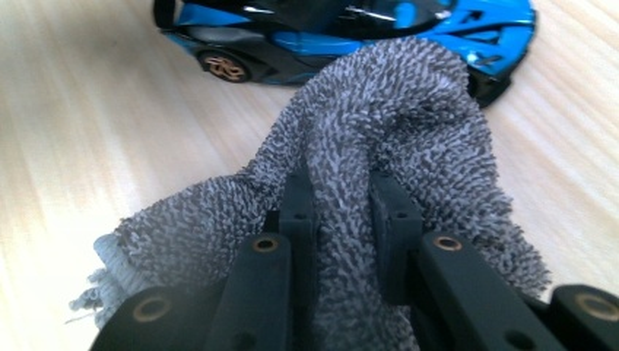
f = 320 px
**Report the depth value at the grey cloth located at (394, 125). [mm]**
87 millimetres or so.

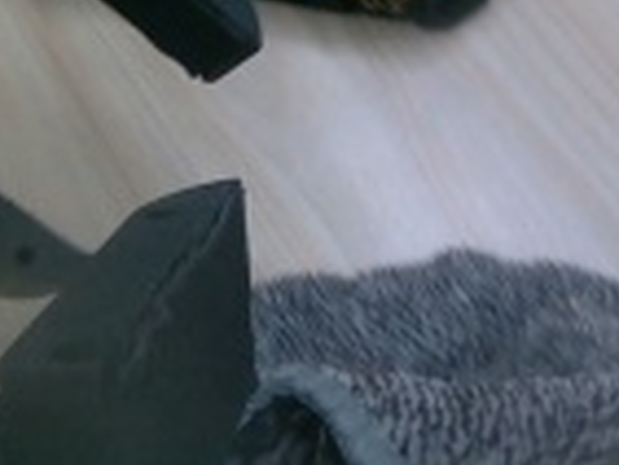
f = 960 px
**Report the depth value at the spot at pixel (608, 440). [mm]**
161 millimetres or so.

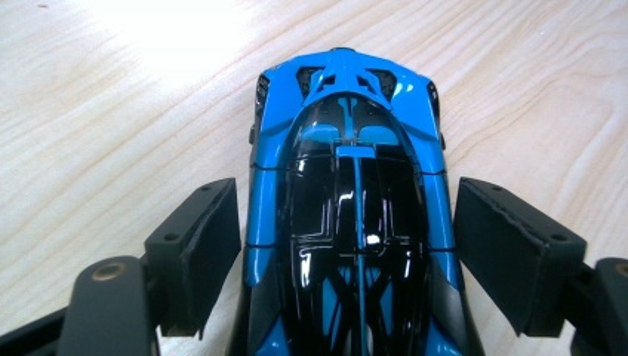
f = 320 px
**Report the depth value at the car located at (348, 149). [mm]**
83 millimetres or so.

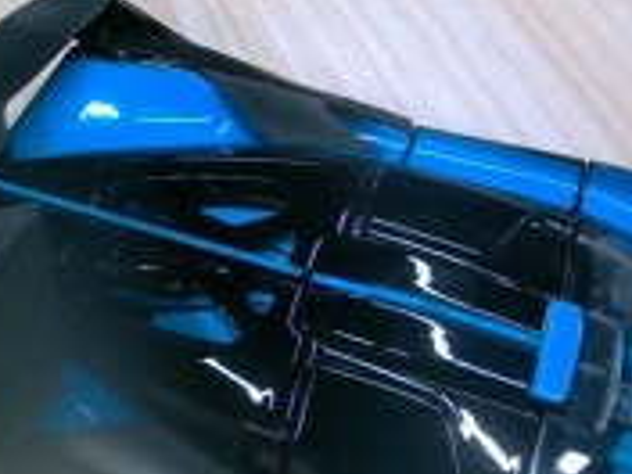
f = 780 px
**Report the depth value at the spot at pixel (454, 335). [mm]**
88 millimetres or so.

